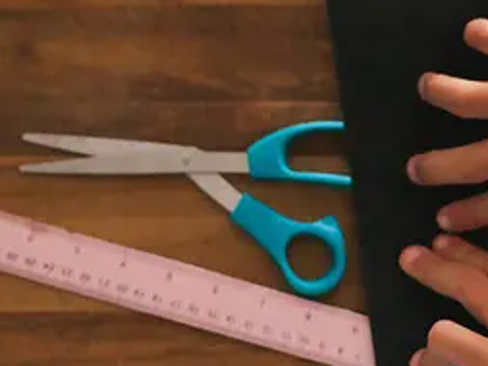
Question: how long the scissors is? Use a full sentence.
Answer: Measured along its longest side, the scissors is about 6.7in.

